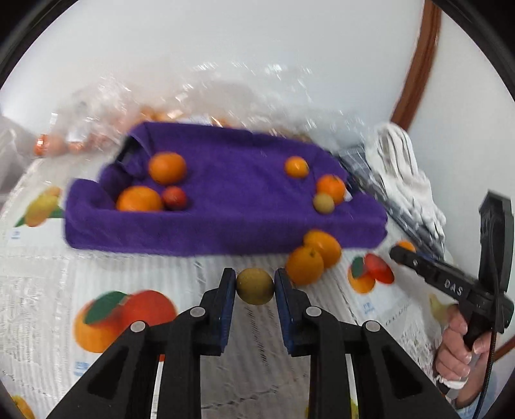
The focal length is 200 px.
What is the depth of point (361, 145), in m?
0.410
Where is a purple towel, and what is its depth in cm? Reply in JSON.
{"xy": [225, 206], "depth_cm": 20.1}
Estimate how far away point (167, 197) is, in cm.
16.5
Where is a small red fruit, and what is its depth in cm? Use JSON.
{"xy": [174, 198], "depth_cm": 16.6}
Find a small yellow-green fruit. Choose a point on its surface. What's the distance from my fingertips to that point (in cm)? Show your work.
Where the fingertips would meet: at (254, 275), depth ≈ 13.1 cm
Small yellow-green fruit: at (255, 286), depth ≈ 11.1 cm
Forward = object depth − fingertip depth = 11.1 − 13.1 = -2.0 cm
Right of the fingertips ≈ 0.1 cm
Down from the fingertips ≈ 0.1 cm
Total distance = √(forward² + right² + down²) = √((-2.0)² + 0.1² + 0.1²) = 2.0 cm
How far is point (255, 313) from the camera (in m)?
0.136
